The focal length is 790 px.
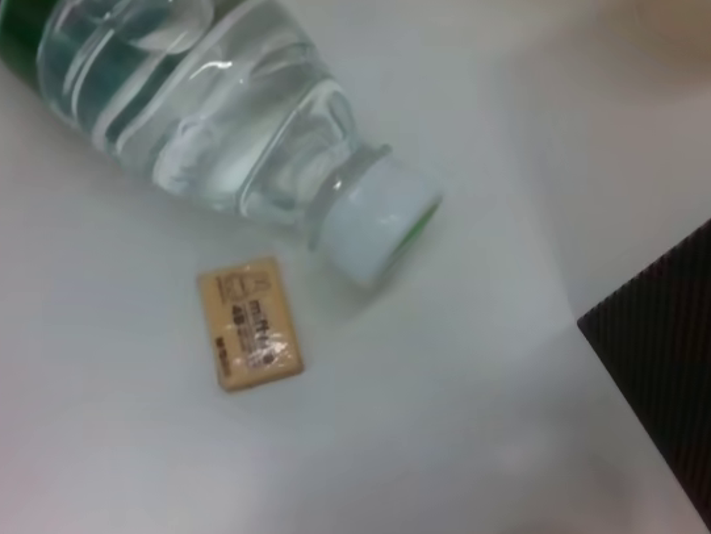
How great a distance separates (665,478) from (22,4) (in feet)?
0.663

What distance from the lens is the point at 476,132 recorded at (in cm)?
24.1

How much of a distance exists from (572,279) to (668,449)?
51 mm

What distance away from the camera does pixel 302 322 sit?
0.730ft

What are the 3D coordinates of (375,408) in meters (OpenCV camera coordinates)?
(0.005, 0.038, 0.217)

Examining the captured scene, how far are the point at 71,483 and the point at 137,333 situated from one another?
0.137ft

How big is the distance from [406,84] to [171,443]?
126 millimetres

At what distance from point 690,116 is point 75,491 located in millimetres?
207

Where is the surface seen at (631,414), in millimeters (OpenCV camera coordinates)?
(75, 40, 220)

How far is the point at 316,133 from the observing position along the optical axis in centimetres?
19.2

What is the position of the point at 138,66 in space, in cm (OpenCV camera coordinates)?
(-5.1, -4.7, 18.6)

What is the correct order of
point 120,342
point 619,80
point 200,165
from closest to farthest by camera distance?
1. point 200,165
2. point 120,342
3. point 619,80

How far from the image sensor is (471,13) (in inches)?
9.96

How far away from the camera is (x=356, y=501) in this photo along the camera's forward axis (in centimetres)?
21.0

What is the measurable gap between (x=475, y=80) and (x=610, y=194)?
0.175ft

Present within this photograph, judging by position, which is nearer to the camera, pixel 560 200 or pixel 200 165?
pixel 200 165

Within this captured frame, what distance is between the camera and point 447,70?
24.7cm

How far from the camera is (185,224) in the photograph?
9.02 inches

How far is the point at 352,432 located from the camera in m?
0.215

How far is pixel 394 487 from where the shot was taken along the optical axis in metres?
0.211

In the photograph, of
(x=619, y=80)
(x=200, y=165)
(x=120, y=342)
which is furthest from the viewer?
(x=619, y=80)

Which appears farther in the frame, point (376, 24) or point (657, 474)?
point (376, 24)
